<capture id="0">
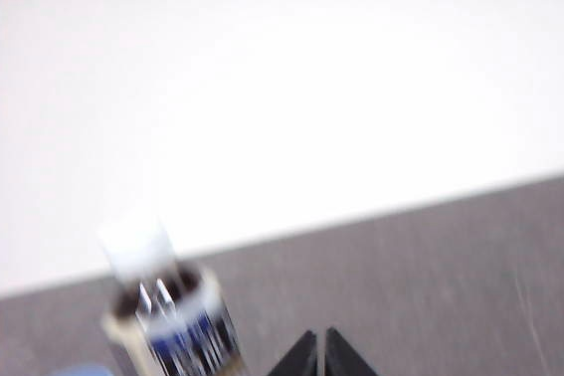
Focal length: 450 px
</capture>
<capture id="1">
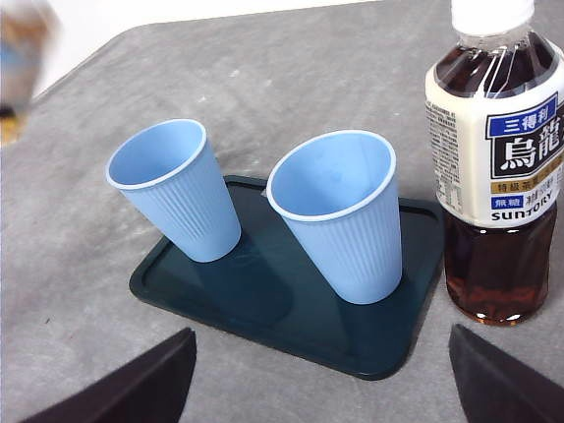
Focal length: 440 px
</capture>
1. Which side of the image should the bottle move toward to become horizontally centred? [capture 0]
Right
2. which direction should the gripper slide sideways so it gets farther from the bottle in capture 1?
Left
